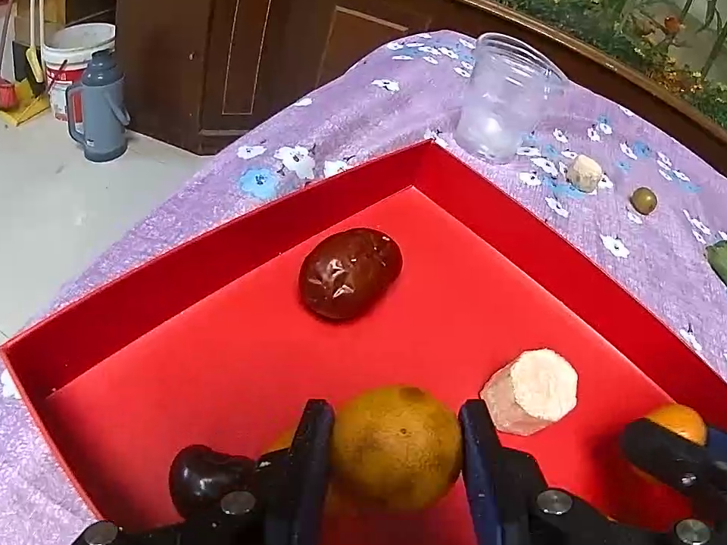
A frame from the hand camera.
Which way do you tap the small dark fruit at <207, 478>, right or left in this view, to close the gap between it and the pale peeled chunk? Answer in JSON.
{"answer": "right"}
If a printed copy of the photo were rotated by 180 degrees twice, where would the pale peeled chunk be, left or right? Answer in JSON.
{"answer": "right"}
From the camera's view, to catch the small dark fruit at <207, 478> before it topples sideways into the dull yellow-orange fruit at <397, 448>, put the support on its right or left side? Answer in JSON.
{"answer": "right"}
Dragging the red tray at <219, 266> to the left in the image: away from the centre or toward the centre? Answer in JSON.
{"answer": "away from the centre"}
